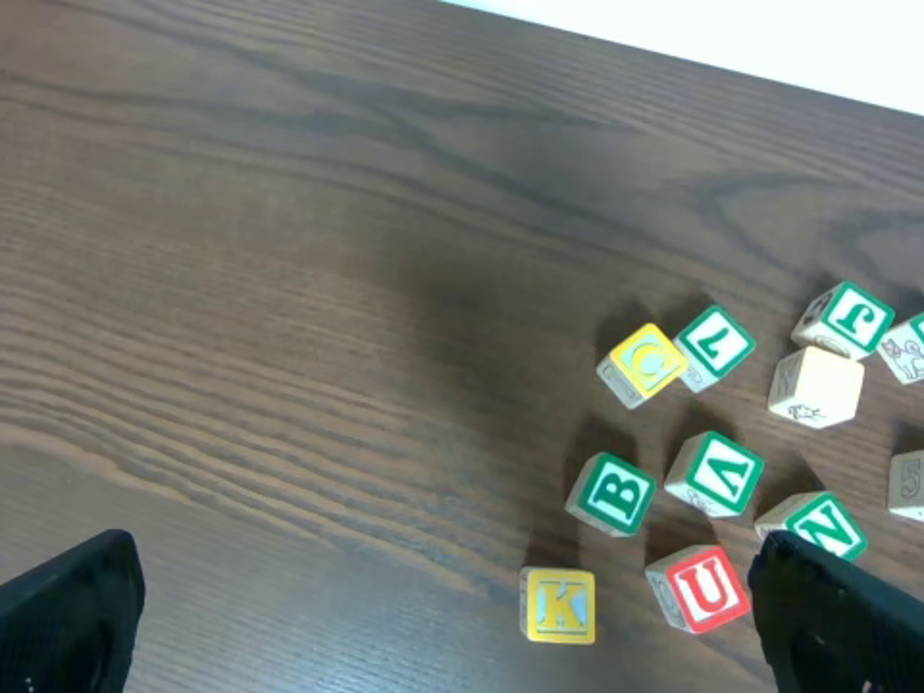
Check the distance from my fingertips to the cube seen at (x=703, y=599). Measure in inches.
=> 9.1 inches, roughly.
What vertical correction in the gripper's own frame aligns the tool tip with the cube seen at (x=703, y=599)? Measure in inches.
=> You'd move 6.0 inches down.
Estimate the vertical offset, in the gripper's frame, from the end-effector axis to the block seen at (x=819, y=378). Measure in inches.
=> Move the gripper 3.0 inches down.
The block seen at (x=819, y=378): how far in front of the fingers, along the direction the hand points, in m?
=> 0.200 meters ahead.
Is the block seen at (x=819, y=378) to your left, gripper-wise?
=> Nope
